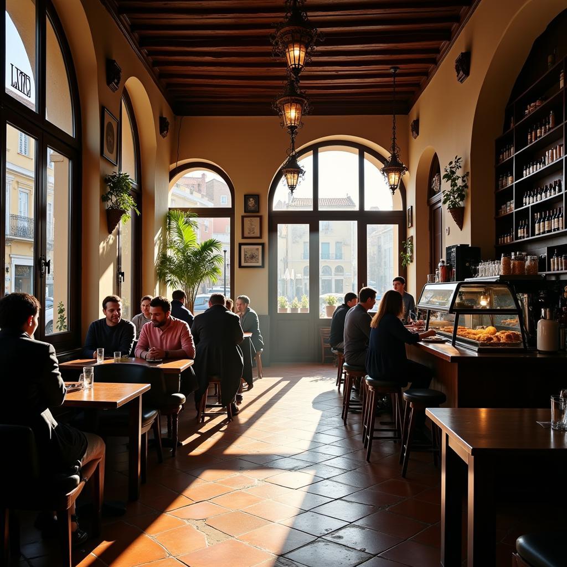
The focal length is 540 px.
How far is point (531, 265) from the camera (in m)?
4.66
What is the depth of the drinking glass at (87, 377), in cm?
340.8
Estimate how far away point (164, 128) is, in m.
8.58
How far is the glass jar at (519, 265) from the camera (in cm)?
464.1
